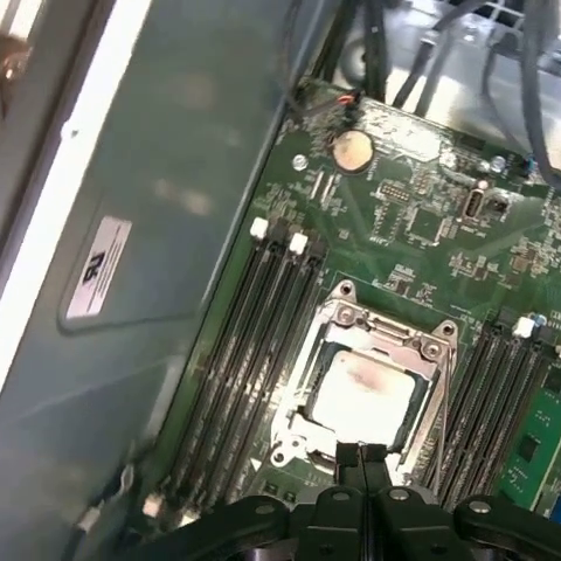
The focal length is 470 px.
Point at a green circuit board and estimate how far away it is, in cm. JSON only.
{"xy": [538, 251], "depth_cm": 23.4}
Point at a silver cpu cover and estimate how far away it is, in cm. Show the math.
Location: (368, 379)
Edges: (294, 366), (433, 421)
Size in pixels = √((433 − 294)² + (421 − 366)²) = 149 px
True size ≈ 7.6 cm
Depth = focal length × true size ÷ size in pixels = 470 × 7.6 ÷ 149 = 24.0 cm
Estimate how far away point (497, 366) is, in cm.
23.2
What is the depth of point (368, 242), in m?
0.238
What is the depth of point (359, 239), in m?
0.238
